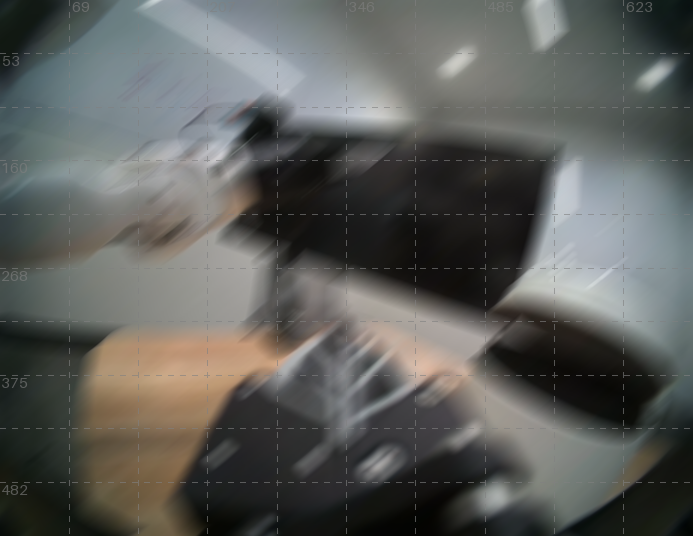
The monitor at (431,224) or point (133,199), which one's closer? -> Point (133,199)
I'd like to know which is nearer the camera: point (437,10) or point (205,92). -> Point (205,92)
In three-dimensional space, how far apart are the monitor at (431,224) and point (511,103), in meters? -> 3.00 meters
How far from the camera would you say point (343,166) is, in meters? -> 0.27 meters
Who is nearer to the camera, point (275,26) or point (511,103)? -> Point (275,26)
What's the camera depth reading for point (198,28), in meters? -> 1.28 meters
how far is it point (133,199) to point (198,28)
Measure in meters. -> 1.86 meters
